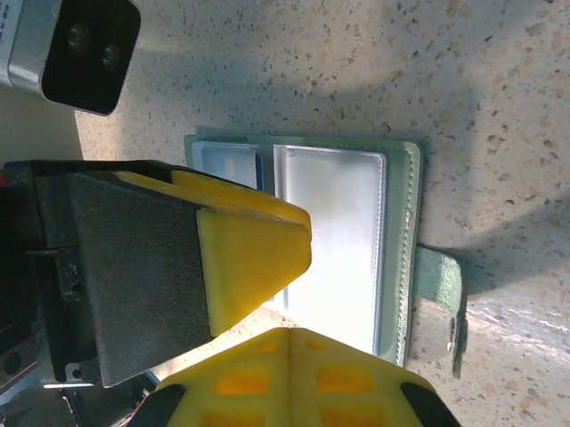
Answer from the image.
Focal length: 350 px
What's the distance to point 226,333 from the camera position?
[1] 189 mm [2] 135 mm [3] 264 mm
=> [3] 264 mm
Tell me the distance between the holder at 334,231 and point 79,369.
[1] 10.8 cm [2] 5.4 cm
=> [1] 10.8 cm
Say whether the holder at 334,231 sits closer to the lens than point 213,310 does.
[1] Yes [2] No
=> [2] No
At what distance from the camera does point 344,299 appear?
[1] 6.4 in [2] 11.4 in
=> [1] 6.4 in
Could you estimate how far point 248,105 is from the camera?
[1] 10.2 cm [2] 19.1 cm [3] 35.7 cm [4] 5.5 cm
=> [2] 19.1 cm
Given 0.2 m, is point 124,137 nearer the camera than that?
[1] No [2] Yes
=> [1] No
